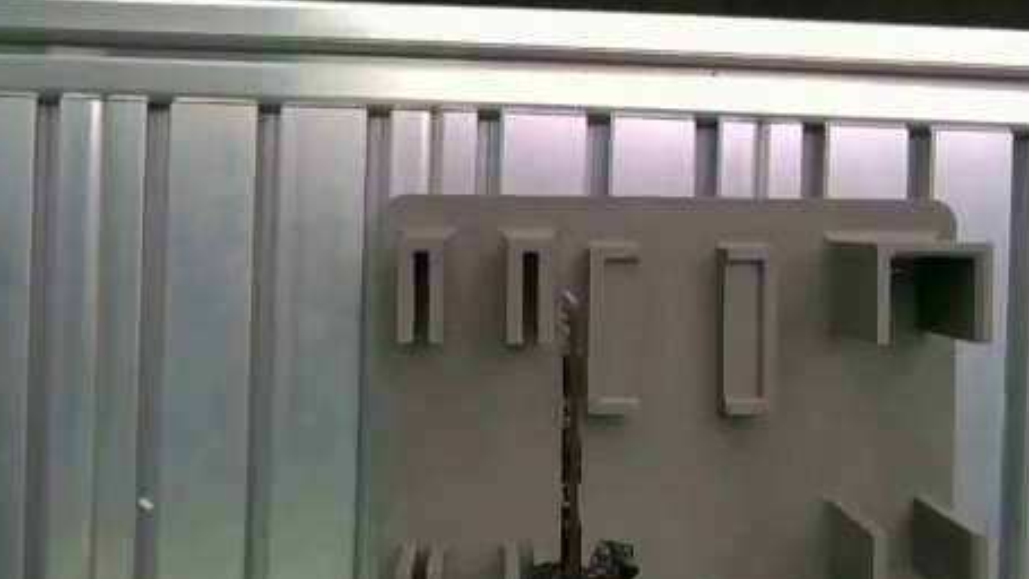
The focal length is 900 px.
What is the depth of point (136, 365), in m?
0.32
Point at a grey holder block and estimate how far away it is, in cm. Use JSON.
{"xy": [905, 281], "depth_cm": 32.0}
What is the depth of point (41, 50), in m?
0.32
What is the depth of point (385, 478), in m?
0.32
